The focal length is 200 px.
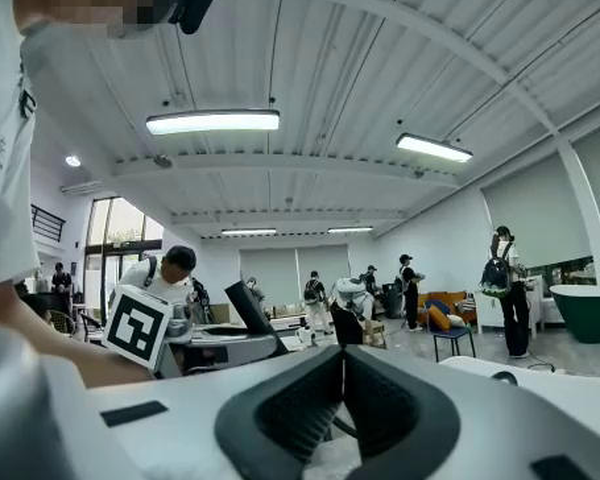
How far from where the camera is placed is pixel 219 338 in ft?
0.724

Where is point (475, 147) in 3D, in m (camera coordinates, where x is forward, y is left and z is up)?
(1.982, -2.381, 1.370)

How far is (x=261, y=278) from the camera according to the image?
15.349ft

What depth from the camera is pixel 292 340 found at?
4.912ft

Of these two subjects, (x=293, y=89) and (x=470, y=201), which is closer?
(x=293, y=89)

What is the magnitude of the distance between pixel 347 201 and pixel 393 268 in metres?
2.359

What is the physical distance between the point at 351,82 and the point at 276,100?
682mm

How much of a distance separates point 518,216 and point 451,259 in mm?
1533

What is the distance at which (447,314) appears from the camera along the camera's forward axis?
6.134ft

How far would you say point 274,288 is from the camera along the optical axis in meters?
4.656

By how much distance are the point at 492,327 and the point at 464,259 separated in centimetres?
136.9

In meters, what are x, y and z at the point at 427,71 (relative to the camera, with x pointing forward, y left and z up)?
(1.182, -0.996, 1.471)

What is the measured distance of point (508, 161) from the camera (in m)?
1.918

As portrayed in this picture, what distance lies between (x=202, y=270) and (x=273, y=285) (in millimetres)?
1786

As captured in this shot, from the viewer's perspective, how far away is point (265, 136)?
2101 millimetres

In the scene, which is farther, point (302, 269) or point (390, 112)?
point (302, 269)

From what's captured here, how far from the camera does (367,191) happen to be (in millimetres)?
3387

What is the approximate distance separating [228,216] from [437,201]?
4131 millimetres

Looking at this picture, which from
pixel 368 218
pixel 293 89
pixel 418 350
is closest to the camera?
pixel 293 89

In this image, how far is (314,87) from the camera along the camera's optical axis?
151.0 centimetres

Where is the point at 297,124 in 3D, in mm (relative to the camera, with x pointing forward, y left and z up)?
(1941, 66, 1190)

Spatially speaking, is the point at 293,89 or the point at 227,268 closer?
the point at 293,89

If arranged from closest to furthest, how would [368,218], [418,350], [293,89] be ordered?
[293,89] < [418,350] < [368,218]
